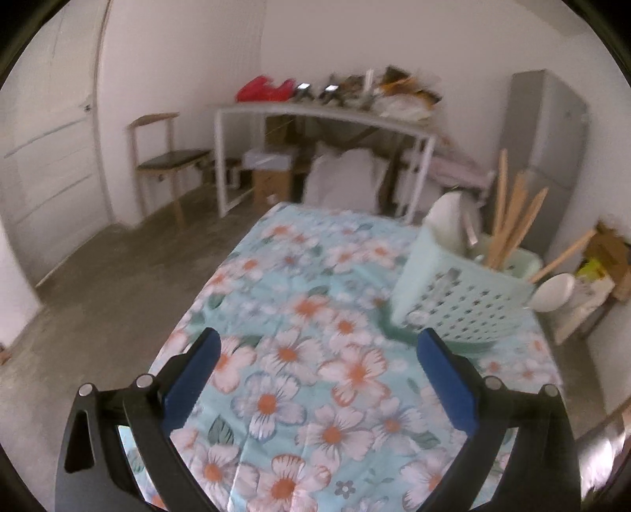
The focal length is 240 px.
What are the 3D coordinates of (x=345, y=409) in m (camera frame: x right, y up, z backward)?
(0.027, -0.133, -0.196)

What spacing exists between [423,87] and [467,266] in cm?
216.5

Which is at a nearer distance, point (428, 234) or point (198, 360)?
point (198, 360)

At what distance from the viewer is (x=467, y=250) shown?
0.688ft

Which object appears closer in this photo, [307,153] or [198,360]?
[198,360]

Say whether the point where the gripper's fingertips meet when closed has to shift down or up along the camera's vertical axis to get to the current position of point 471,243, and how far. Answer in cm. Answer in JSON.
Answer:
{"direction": "up", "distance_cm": 5.7}

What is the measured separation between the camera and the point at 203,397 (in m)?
0.185

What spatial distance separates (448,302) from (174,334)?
0.307 meters

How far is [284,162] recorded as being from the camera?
4.211ft

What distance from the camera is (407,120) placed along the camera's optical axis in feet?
2.907

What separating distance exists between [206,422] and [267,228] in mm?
344

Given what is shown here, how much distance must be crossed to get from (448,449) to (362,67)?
240.4 centimetres

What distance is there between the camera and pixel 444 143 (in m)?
1.660

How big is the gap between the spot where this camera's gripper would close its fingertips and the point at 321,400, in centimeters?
11.5

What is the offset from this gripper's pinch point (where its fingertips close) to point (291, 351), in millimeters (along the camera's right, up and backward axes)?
(-24, -52, -102)

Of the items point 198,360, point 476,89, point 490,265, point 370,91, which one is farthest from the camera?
point 476,89

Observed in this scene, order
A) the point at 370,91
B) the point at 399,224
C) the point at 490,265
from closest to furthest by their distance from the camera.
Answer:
the point at 490,265 → the point at 399,224 → the point at 370,91

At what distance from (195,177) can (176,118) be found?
0.549 meters

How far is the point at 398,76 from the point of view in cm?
132.3

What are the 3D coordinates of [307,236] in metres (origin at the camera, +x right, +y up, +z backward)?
(-0.014, 0.050, -0.417)

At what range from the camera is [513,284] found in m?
0.176

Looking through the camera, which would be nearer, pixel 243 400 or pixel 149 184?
pixel 243 400

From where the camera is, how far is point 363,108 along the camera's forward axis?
3.494ft

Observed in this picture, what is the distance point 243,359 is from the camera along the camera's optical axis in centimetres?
21.7

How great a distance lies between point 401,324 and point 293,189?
4.433ft

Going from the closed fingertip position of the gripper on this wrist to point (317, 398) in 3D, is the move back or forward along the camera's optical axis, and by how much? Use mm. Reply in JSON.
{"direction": "forward", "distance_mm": 72}

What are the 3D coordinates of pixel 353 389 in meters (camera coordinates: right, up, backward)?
(0.036, -0.120, -0.212)
